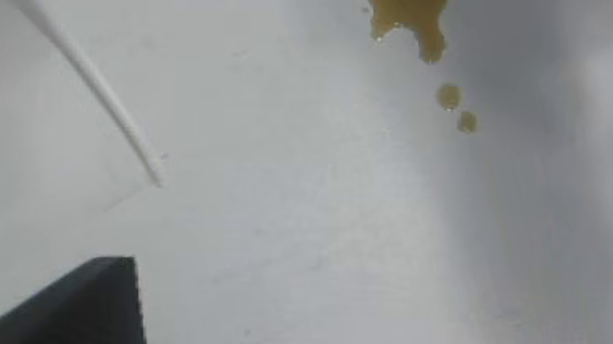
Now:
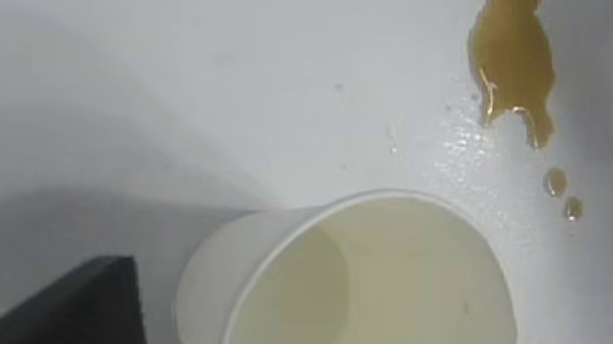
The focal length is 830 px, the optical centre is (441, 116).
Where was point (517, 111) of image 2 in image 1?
[407, 27]
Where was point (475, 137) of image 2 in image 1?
[366, 49]
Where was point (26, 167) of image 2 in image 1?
out of view
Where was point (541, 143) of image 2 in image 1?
[433, 59]
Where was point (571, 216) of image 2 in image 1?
[465, 130]
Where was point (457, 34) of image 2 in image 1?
out of view
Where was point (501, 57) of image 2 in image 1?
out of view
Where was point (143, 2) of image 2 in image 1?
out of view
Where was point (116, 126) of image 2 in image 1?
out of view
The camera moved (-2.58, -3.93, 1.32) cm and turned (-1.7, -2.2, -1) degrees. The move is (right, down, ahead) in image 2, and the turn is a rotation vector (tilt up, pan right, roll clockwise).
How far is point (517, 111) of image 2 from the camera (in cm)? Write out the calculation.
Same point in image 1: (407, 27)
Lens distortion: small
With the camera's turn undone = (407, 27) rotated by (1.7, 2.2, 1) degrees = (441, 2)
Disparity in y = 2 - 111 = -109 px
Pixels from centre = 2 - 116 = -114 px
Depth = (focal length * move down - pixels from centre * move ahead) / disparity = (830 * (-3.93) - (-114) * 1.32) / (-109) = (-3261.9 - (-150.48)) / (-109) = -3111.42 / (-109) = 28.5 cm
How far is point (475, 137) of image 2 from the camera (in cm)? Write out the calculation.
Same point in image 1: (366, 49)
Lens distortion: small
With the camera's turn undone = (366, 49) rotated by (1.7, 2.2, 1) degrees = (399, 23)
Disparity in y = 23 - 137 = -114 px
Pixels from centre = 23 - 116 = -93 px
Depth = (focal length * move down - pixels from centre * move ahead) / disparity = (830 * (-3.93) - (-93) * 1.32) / (-114) = (-3261.9 - (-122.76)) / (-114) = -3139.14 / (-114) = 27.5 cm
